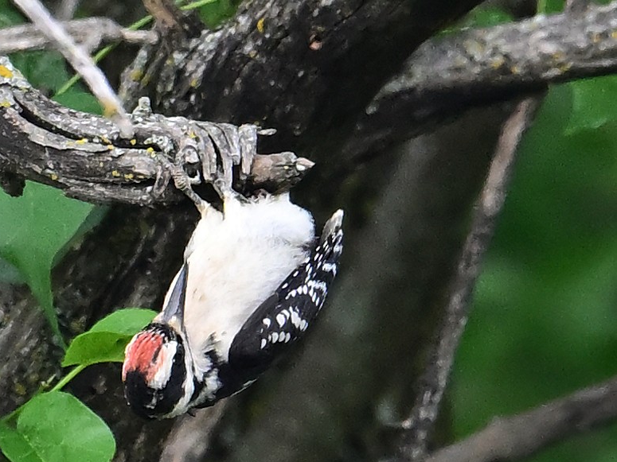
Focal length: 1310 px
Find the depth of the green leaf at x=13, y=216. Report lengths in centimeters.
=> 53.5 centimetres
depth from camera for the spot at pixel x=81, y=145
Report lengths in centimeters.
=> 50.8 centimetres
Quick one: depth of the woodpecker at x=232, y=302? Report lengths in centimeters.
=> 69.0 centimetres
